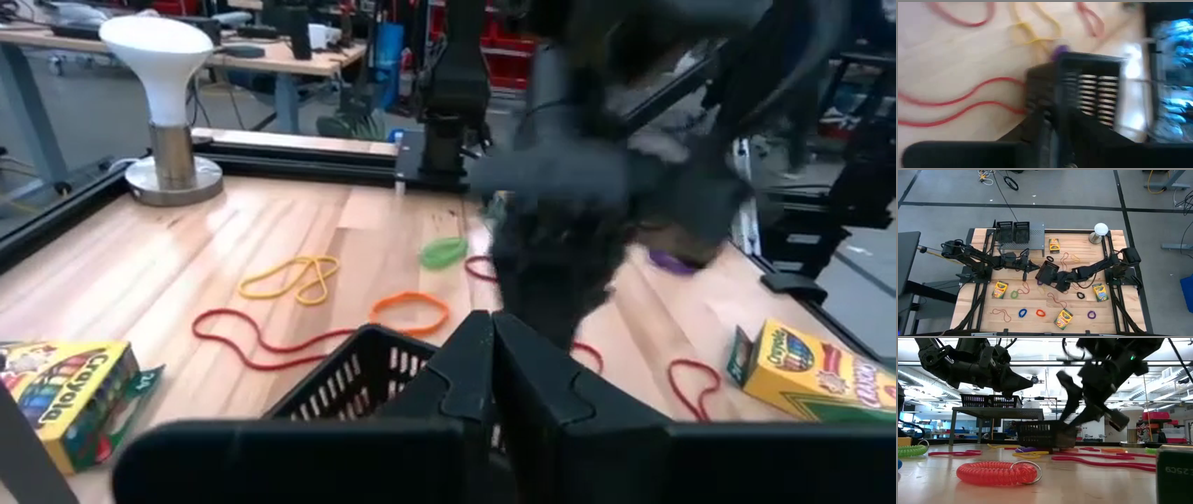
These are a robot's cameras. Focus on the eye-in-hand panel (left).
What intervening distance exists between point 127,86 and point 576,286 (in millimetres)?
4446

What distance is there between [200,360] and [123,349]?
0.047 m

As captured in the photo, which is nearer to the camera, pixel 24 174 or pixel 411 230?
pixel 411 230

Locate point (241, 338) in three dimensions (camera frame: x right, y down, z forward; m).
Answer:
(-0.155, 0.061, 0.334)

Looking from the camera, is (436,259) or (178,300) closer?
(178,300)

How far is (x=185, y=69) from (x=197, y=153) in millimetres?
174

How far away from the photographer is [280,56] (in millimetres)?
1692

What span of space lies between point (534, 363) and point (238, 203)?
1.689 feet

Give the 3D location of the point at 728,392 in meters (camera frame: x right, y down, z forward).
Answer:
(0.205, 0.101, 0.333)

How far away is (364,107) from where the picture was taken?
2.191 m

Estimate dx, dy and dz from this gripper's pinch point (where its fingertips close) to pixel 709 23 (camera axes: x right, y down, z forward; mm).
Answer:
(88, -108, 61)

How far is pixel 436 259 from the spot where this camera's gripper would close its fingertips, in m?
0.337

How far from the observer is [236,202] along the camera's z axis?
0.519 m

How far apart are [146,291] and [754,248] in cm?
63.2

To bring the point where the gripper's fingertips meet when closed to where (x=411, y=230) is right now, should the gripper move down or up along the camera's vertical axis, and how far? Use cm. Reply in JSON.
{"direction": "up", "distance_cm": 4.7}

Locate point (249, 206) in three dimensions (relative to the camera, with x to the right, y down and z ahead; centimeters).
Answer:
(-22.9, -5.6, 51.2)

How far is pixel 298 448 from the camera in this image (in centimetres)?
3.5

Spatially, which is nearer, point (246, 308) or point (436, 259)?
point (246, 308)

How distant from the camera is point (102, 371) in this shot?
0.262 meters

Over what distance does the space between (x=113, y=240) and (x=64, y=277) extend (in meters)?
0.063

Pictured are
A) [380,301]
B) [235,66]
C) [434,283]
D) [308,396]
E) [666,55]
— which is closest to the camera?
[666,55]

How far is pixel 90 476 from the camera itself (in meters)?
0.236

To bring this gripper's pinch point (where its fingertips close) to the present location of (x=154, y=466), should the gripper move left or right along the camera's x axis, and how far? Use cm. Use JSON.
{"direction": "left", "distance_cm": 3.3}

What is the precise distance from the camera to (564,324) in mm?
211

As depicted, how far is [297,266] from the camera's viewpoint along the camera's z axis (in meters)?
0.420

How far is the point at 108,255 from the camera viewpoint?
1.332 feet

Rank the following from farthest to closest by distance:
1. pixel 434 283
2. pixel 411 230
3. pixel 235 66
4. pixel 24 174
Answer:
pixel 24 174 → pixel 235 66 → pixel 411 230 → pixel 434 283
